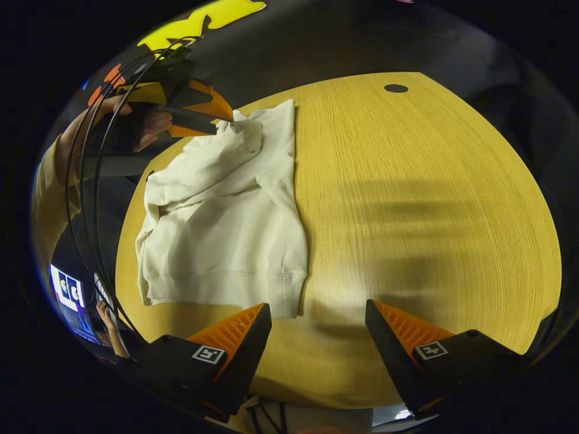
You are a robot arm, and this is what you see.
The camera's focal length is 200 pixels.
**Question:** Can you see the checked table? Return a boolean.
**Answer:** false

**Question:** Check whether the distance from the camera to the table at (431, 211) is below 3 inches. Return a boolean.
**Answer:** false

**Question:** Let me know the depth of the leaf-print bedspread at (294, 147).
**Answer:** no leaf-print bedspread in view

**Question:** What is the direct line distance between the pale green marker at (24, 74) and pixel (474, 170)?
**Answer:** not found

